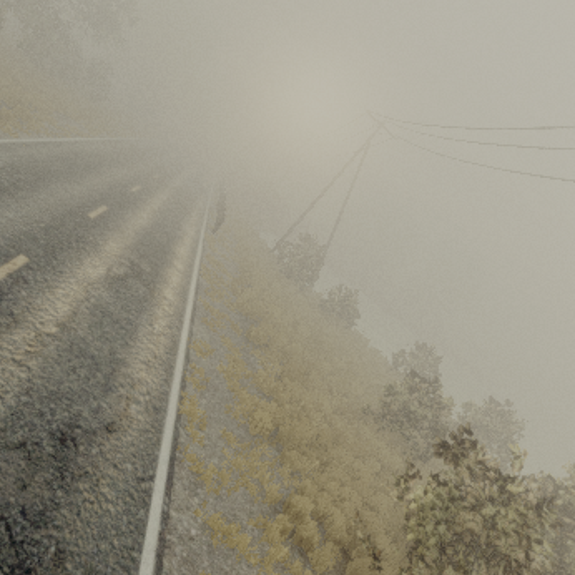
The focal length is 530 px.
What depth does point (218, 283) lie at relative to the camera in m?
20.1

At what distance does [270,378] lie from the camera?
560 inches

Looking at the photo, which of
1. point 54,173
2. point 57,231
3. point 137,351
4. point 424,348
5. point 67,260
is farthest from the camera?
point 424,348

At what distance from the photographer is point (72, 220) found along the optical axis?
47.0ft

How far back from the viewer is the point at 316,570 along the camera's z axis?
8969 mm

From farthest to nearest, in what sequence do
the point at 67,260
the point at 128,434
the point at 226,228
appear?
the point at 226,228 > the point at 67,260 > the point at 128,434

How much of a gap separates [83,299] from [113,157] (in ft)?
60.4

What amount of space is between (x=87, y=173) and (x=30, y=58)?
2601 cm

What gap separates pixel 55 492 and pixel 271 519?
382 cm

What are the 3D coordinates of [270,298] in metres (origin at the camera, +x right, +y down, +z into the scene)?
(-0.66, 0.28, 23.19)

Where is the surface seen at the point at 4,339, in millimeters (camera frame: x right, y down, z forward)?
(-3914, 632, 8051)

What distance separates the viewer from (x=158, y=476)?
808 cm

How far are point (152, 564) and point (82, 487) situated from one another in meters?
1.15

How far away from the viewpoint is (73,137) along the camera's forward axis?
2589 cm

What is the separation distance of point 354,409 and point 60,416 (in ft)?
33.7

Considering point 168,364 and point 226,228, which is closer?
point 168,364

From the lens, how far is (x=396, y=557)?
10498 mm

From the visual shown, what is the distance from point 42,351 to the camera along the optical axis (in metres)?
8.46

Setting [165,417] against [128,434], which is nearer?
[128,434]

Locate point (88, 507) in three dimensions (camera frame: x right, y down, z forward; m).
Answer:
(-2.16, 2.34, 6.67)

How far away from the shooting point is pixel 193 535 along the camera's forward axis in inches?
308

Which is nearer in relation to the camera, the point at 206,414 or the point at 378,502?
the point at 206,414
